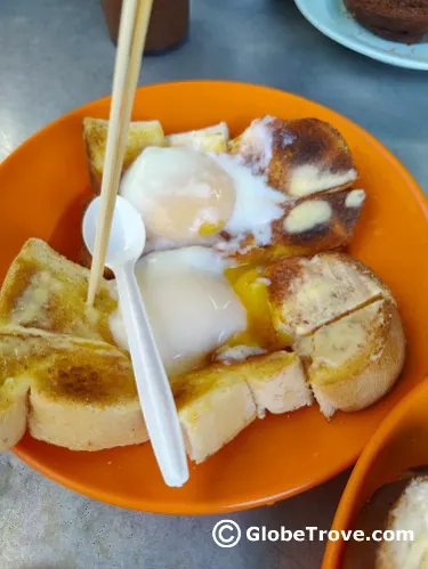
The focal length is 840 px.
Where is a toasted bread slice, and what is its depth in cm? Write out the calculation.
Location: (304, 228)
Endpoints: (228, 257), (363, 203)
Apparent size = sqrt((363 - 228)**2 + (257 - 203)**2) = 145 px
Physical size ~ 6.4 cm
Distance from the camera = focal length * physical size / apparent size = 840 * 6.4 / 145 = 37.1 cm
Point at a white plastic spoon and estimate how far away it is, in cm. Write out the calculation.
Location: (140, 338)
Endpoints: (97, 198), (177, 484)
Apparent size = sqrt((177 - 97)**2 + (484 - 198)**2) = 297 px
Physical size ~ 11.1 cm
Distance from the camera = focal length * physical size / apparent size = 840 * 11.1 / 297 = 31.4 cm
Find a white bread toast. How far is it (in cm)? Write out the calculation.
Location: (282, 173)
Endpoints: (83, 132), (362, 203)
Apparent size = sqrt((362 - 83)**2 + (203 - 132)**2) = 288 px
Physical size ~ 12.8 cm
Distance from the camera = focal length * physical size / apparent size = 840 * 12.8 / 288 = 37.3 cm
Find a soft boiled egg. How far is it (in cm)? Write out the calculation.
Location: (199, 196)
Endpoints: (121, 183), (282, 211)
Apparent size = sqrt((282 - 121)**2 + (211 - 183)**2) = 163 px
Physical size ~ 7.2 cm
Distance from the camera = focal length * physical size / apparent size = 840 * 7.2 / 163 = 37.1 cm
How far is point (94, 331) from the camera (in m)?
0.344
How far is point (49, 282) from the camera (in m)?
0.347
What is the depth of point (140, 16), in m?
0.263
